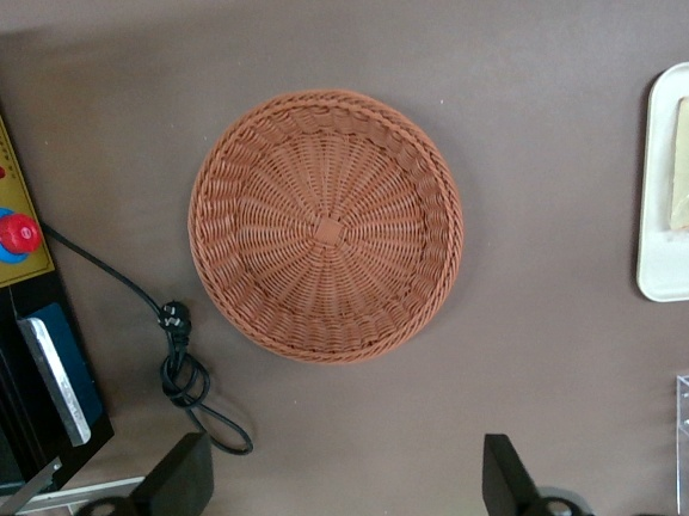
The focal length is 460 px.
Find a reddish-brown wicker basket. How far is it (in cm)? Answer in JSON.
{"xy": [325, 215], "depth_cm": 52.5}
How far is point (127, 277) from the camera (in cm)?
56.4
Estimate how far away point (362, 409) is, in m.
0.613
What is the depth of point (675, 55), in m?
0.494
